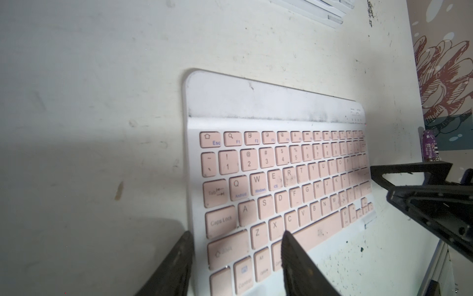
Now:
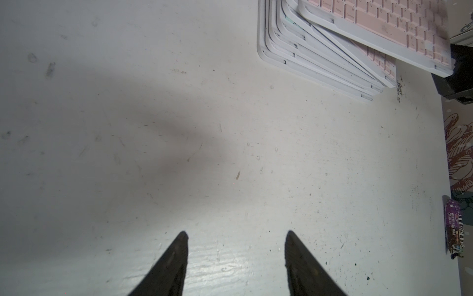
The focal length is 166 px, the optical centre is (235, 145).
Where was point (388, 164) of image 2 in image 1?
[368, 106]
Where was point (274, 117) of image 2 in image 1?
[183, 63]
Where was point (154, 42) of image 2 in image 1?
out of view
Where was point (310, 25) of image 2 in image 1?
out of view
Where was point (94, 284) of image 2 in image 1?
out of view
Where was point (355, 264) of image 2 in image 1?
[347, 241]
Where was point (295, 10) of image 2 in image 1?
out of view
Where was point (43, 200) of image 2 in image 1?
out of view
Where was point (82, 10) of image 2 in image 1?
out of view
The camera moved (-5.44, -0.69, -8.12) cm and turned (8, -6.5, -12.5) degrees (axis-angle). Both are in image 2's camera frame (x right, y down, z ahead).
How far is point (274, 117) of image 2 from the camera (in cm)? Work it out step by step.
In image 1: (183, 63)
Lens distortion: small, but non-square pixels can throw off triangulation
Estimated depth ≈ 19.0 cm
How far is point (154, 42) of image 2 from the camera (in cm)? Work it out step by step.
In image 1: out of view, so can't triangulate
Estimated depth ≈ 13.5 cm
